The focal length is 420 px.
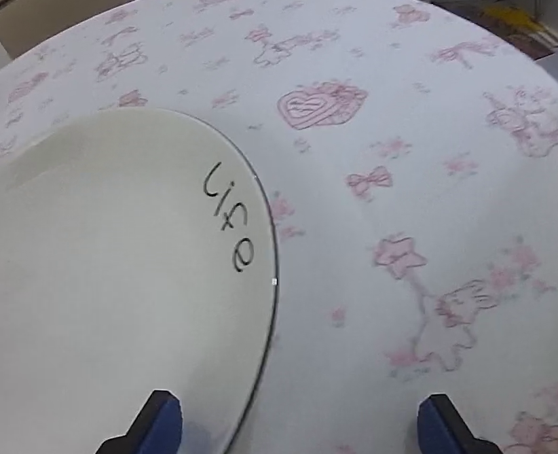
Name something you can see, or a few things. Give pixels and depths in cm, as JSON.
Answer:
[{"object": "table", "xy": [468, 176], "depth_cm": 16.4}]

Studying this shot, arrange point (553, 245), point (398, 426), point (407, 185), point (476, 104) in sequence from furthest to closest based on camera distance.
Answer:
point (476, 104)
point (407, 185)
point (553, 245)
point (398, 426)

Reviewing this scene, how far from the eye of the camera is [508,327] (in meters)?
0.124

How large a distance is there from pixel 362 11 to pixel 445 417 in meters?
0.268

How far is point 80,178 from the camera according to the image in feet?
0.644

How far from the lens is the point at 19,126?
27.9 centimetres

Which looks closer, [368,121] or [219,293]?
[219,293]

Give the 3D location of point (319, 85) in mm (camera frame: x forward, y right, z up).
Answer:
(217, 21, 77)

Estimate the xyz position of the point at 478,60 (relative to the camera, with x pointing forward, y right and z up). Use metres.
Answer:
(0.213, 0.115, 0.103)

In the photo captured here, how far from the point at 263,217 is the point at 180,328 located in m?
0.050

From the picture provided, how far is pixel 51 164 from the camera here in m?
0.194

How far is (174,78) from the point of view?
0.832 ft

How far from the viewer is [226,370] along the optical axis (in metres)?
0.120

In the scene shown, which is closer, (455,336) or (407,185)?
(455,336)

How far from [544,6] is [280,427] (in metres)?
2.078

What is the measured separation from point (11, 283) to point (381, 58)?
235 mm

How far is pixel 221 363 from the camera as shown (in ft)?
0.404

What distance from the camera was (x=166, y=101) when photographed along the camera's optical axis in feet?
0.783
